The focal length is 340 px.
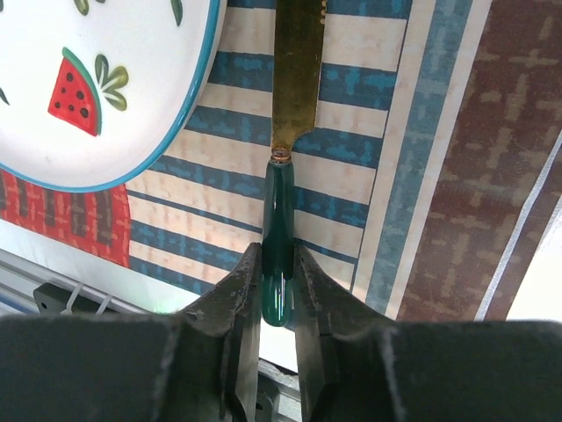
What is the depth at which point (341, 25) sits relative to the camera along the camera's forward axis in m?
0.10

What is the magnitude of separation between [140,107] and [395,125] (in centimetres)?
9.9

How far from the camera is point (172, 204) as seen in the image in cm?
16.7

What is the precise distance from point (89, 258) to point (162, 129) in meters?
0.14

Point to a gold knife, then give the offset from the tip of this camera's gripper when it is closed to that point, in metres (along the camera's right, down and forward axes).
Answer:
(297, 70), offset (0.006, -0.063, -0.037)

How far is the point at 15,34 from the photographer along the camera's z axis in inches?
5.86

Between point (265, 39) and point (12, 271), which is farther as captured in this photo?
point (12, 271)

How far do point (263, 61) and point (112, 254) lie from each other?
141 millimetres

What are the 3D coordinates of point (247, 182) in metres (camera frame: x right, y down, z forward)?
(-0.015, -0.012, 0.144)

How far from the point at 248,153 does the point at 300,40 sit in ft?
0.15

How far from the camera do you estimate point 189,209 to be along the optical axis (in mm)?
164

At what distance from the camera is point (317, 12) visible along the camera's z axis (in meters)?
0.10

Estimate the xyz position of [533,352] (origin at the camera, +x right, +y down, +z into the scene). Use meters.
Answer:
(0.023, 0.013, 0.032)

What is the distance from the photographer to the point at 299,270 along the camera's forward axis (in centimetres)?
12.1

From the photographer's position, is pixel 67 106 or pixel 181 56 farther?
pixel 67 106

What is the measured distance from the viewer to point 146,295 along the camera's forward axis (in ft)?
0.70

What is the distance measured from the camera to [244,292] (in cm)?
9.2

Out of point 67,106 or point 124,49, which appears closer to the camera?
point 124,49
